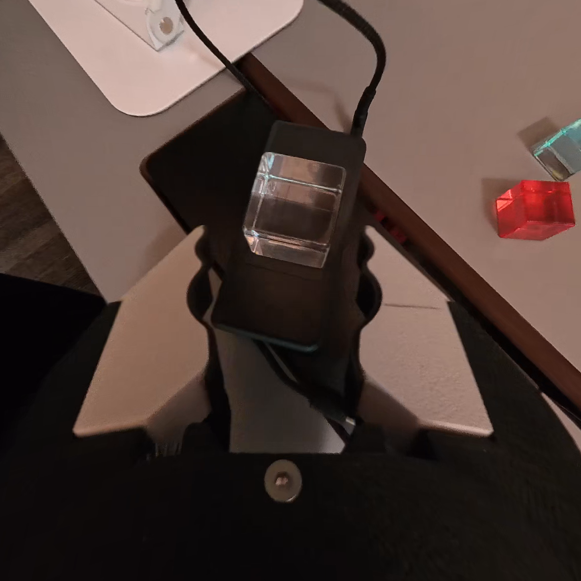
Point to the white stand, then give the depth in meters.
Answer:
[234,9], 0.222 meters

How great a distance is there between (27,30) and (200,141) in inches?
7.31

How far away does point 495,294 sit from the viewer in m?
0.183

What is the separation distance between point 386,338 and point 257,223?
0.257 feet

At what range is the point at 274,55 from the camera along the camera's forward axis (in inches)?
8.55

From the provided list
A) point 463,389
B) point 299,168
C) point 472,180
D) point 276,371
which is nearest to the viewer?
point 463,389

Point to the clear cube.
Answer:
[295,209]

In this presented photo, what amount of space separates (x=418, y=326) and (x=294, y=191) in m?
0.082

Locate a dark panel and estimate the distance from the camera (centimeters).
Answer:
[185,172], 20.7 centimeters

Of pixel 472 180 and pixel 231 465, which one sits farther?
pixel 472 180

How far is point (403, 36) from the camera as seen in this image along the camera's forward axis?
213mm

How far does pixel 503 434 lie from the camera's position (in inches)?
2.50

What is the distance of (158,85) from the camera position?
215 mm

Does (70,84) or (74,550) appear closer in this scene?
(74,550)

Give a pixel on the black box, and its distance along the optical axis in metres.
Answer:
(276, 305), 0.168 metres

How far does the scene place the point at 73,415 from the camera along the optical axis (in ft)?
0.216

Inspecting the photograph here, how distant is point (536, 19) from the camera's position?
0.685 feet

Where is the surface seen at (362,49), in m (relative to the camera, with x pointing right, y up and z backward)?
(0.052, 0.174, -0.214)

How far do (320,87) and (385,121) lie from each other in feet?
0.169

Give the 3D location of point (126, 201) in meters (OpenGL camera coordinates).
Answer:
(-0.108, 0.060, -0.206)

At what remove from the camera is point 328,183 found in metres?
0.140
